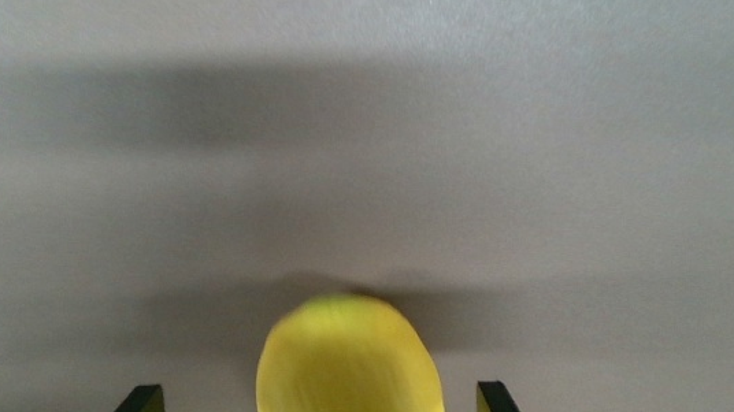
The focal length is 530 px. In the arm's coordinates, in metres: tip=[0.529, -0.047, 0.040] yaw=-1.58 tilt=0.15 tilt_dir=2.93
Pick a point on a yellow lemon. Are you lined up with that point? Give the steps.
Yellow lemon: at (351, 407)
Going straight down, the gripper lands at: (321, 389)
Gap right in the picture ≈ 0.009 m
Gap up in the picture ≈ 0.002 m
Picture right, in the arm's axes = (cos(yaw), sin(yaw)) = (cos(-1.58), sin(-1.58)) = (-0.009, -1.000)
Picture up, in the arm's axes = (-sin(yaw), cos(yaw)) = (1.000, -0.009)
Move = gap right · picture right + gap up · picture up = 0.009 · (-0.009, -1.000) + 0.002 · (1.000, -0.009) = (0.002, -0.009) m
Target = tip + move = (0.529, -0.047) + (0.002, -0.009) = (0.531, -0.056) m
Length of the move = √(0.002² + (-0.009)²) = 0.009 m
Lined up (within 0.02 m)? 0.009 < 0.02, so yes
